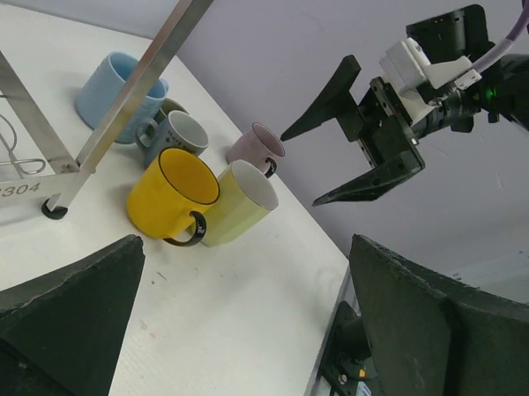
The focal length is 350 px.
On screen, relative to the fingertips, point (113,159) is higher.
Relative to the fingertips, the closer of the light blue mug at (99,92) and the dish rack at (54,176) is the dish rack.
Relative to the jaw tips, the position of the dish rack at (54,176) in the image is higher.
